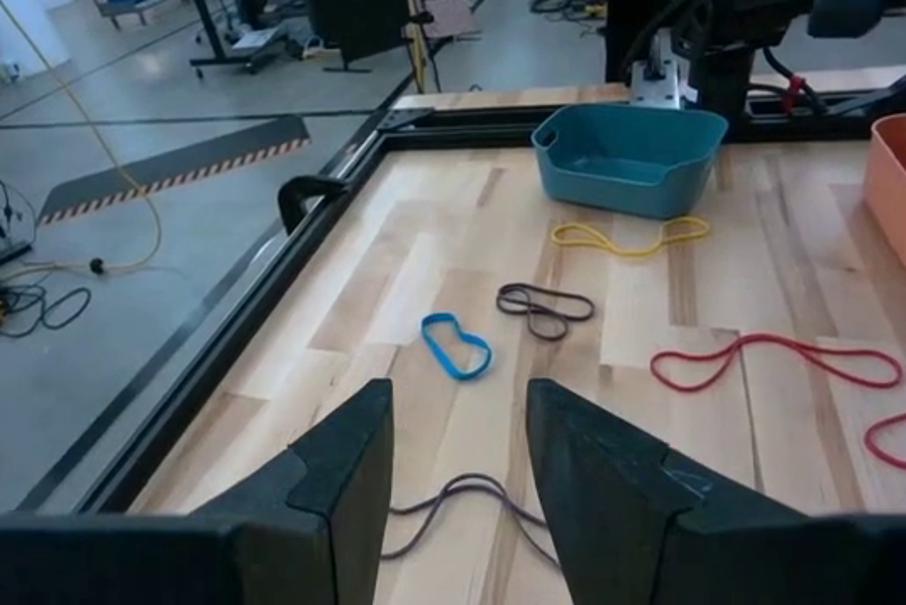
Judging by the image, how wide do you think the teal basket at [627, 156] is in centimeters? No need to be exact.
About 14 cm.
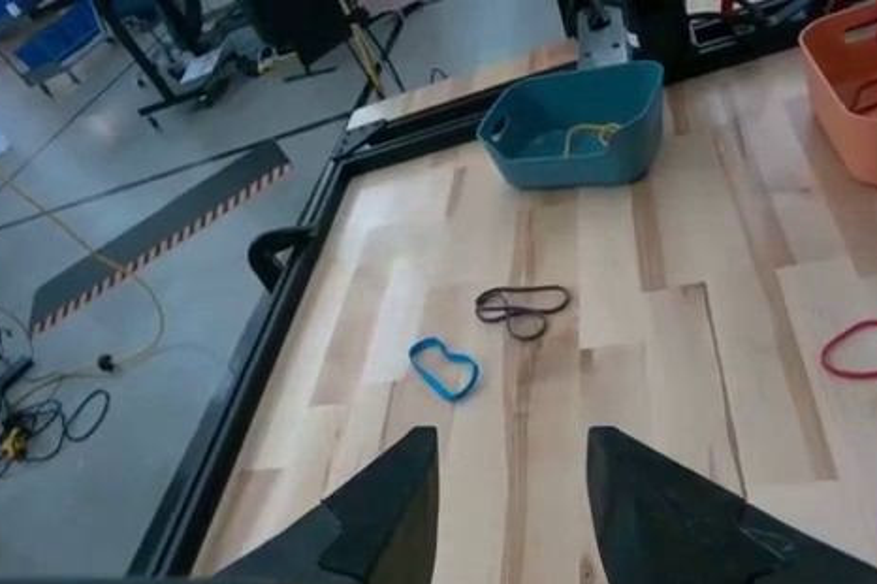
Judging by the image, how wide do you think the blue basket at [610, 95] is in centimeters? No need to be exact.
About 16 cm.
